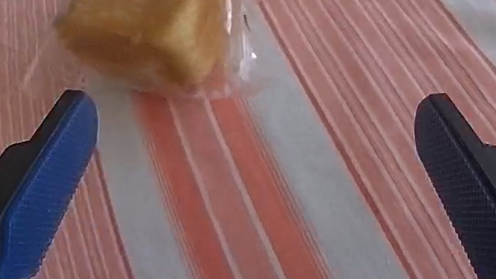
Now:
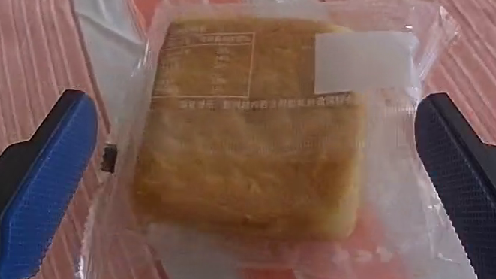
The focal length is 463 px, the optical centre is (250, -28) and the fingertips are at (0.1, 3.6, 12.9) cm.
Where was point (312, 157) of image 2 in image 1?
out of view
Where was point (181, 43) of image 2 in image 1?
out of view
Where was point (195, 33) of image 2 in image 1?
out of view
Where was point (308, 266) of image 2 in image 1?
[173, 89]
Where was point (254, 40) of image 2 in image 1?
out of view
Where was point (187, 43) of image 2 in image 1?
out of view
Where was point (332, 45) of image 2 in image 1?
out of view
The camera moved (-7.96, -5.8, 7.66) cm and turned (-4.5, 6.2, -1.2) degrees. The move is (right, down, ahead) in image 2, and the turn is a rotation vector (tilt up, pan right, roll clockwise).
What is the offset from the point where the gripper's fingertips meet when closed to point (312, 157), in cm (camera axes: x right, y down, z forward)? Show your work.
In image 1: out of view, so can't triangulate
Estimated depth ~ 12.2 cm
Right of the camera ~ 1.7 cm
Down from the camera ~ 5.2 cm
From the fingertips = (right, down, depth) - fingertips = (1.7, 5.2, 12.2) - (0.1, 3.6, 12.9) = (1.6, 1.6, -0.7) cm
If I closed now, would that point be between the fingertips? maybe
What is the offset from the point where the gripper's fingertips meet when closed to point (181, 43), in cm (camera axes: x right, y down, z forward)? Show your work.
In image 1: out of view, so can't triangulate
Estimated depth ~ 15.0 cm
Right of the camera = (x - centre x) * depth / focal length = (181 - 250) * 15.0 / 463 = -2.2 cm
Down from the camera = (y - centre y) * depth / focal length = (43 - (-28)) * 15.0 / 463 = 2.3 cm
From the fingertips = (right, down, depth) - fingertips = (-2.2, 2.3, 15.0) - (0.1, 3.6, 12.9) = (-2.3, -1.3, 2.1) cm
If I closed now, would that point be between the fingertips? no
